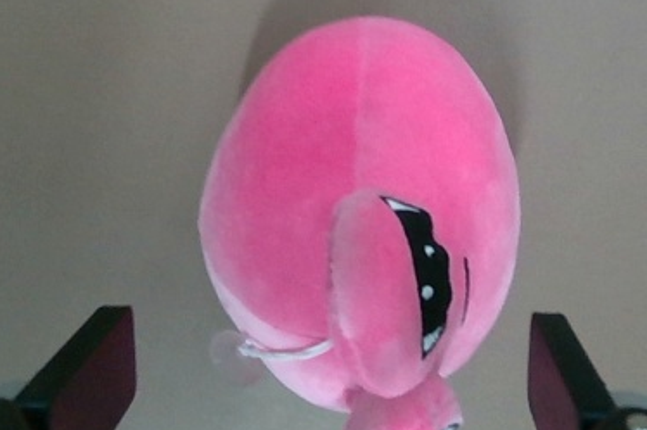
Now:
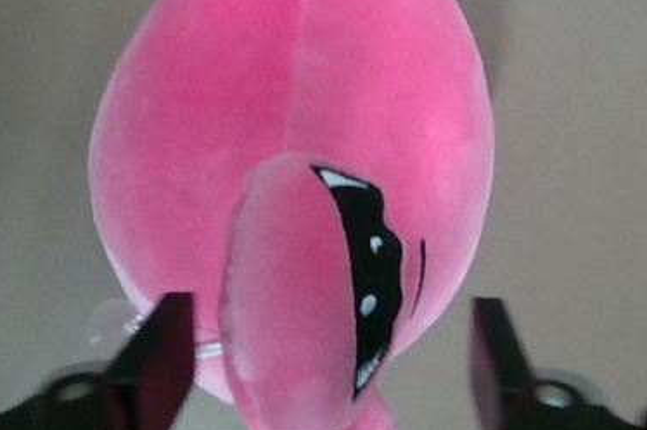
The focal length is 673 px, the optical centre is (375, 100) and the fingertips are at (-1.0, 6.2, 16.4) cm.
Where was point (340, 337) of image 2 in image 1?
[409, 308]
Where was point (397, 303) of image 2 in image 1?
[448, 296]
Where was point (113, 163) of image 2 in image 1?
[225, 217]
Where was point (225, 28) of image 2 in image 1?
[304, 109]
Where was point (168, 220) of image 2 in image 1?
[273, 254]
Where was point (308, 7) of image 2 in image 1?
[364, 89]
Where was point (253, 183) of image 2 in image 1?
[341, 209]
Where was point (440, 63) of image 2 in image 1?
[467, 123]
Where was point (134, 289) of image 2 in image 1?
[246, 314]
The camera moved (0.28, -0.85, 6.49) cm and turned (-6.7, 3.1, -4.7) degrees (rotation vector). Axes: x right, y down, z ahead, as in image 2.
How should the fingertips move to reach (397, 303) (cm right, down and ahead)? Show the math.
In image 1: (448, 296)
Lens distortion: small
With the camera's turn undone = (448, 296) rotated by (6.7, -3.1, 4.7) degrees = (397, 216)
Disparity in y = 216 - 303 = -87 px
Pixels from centre = 216 - 100 = 116 px
Depth = (focal length × move down - pixels from centre × move ahead) / disparity = (673 × (-0.85) - 116 × 6.49) / (-87) = (-572.05 - 752.84) / (-87) = -1324.89 / (-87) = 15.2 cm
Right of the camera = (x - centre x) × depth / focal length = (397 - 375) × 15.2 / 673 = 0.5 cm
Down from the camera = (y - centre y) × depth / focal length = (303 - 100) × 15.2 / 673 = 4.6 cm
Offset = (right, down, depth) - fingertips = (0.5, 4.6, 15.2) - (-1.0, 6.2, 16.4) = (1.5, -1.6, -1.2) cm
Would the fingertips close on that exact spot? maybe
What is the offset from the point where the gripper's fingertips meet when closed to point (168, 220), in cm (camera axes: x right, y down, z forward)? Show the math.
In image 1: (273, 254)
Lens distortion: small
With the camera's turn undone = (273, 254) rotated by (6.7, -3.1, 4.7) degrees = (229, 164)
Disparity in x = 229 - 168 = 61 px
Pixels from centre = 229 - 375 = -146 px
Depth = (focal length × move right - pixels from centre × move ahead) / disparity = (673 × 0.28 - (-146) × 6.49) / 61 = (188.44 - (-947.54)) / 61 = 1135.98 / 61 = 18.6 cm
Right of the camera = (x - centre x) × depth / focal length = (168 - 375) × 18.6 / 673 = -5.7 cm
Down from the camera = (y - centre y) × depth / focal length = (220 - 100) × 18.6 / 673 = 3.3 cm
Offset = (right, down, depth) - fingertips = (-5.7, 3.3, 18.6) - (-1.0, 6.2, 16.4) = (-4.7, -2.9, 2.2) cm
Would the fingertips close on that exact spot? no
